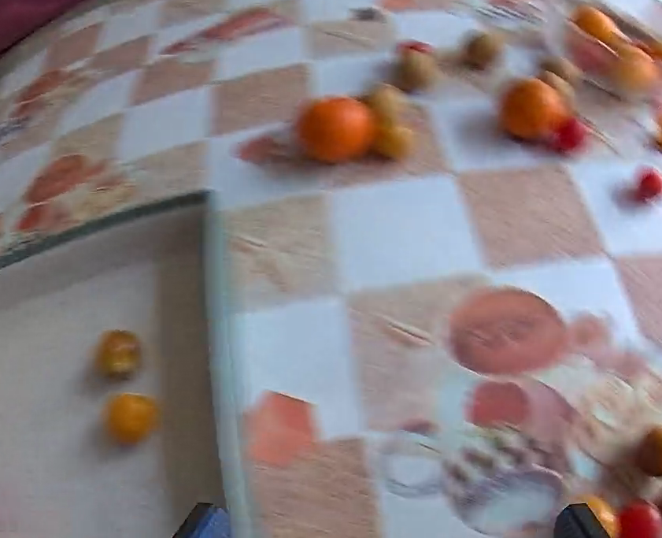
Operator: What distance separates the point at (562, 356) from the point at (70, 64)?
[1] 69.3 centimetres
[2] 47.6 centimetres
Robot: 2
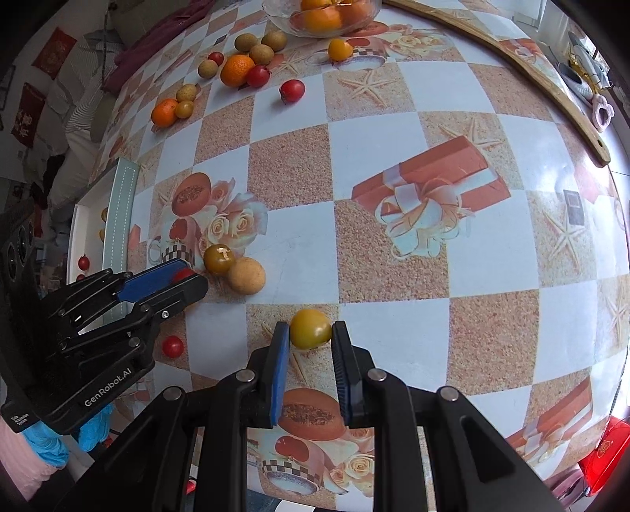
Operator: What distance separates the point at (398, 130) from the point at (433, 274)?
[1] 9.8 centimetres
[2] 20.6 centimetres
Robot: 1
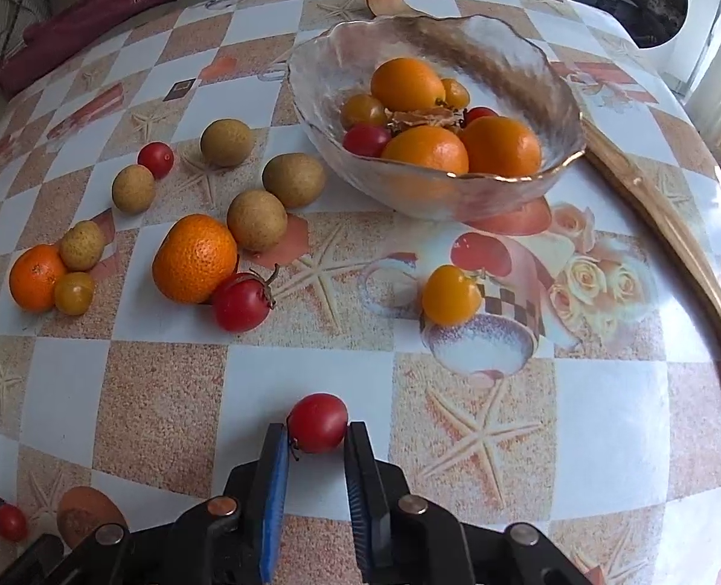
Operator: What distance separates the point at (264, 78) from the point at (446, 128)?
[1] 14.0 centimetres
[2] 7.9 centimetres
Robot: 1
